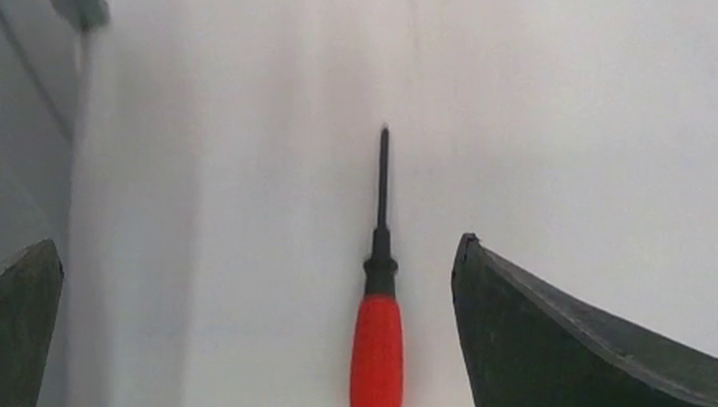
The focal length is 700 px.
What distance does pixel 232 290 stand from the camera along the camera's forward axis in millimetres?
335

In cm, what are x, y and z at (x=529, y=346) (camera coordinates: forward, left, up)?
(11.2, -2.6, -2.2)

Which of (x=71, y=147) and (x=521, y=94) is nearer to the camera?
(x=71, y=147)

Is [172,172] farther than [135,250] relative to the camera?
Yes

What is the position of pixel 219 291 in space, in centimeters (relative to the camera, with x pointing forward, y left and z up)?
(33.5, 6.9, -4.3)

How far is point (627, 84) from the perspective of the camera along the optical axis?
0.403 metres

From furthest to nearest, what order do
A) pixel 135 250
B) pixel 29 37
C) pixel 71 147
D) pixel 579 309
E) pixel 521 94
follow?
pixel 521 94, pixel 71 147, pixel 135 250, pixel 29 37, pixel 579 309

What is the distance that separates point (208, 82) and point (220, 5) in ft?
0.226

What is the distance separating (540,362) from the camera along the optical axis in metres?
0.108

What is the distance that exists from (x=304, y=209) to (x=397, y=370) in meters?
0.102

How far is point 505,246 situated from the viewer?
0.347m

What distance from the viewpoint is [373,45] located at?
423 millimetres

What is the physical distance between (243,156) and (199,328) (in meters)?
0.103

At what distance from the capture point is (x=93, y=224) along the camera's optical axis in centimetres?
35.7

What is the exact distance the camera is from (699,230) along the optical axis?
1.155 feet

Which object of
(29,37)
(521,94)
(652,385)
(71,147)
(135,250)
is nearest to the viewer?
(652,385)

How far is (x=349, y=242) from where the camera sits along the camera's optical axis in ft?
1.146

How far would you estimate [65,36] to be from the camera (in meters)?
0.384

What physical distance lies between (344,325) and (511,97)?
16.5cm

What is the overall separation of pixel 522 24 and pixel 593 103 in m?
0.070

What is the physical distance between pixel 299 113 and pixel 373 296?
0.424 feet

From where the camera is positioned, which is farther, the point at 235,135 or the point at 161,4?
the point at 161,4

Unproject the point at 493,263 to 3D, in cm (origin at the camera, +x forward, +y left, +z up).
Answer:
(13.2, -2.4, -1.1)
